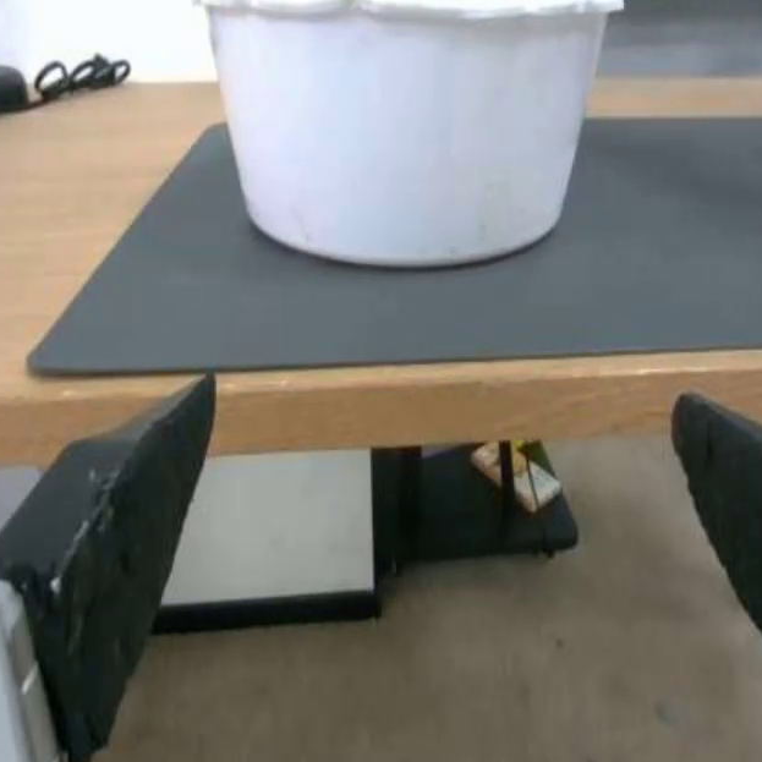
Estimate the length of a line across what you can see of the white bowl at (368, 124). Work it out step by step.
Physical span ≈ 18.7 cm
Endpoints: (229, 124), (580, 124)
Apparent span = 580 - 229 = 351 px
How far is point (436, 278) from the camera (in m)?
0.32
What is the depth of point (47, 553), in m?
0.08
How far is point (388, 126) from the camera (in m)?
0.28
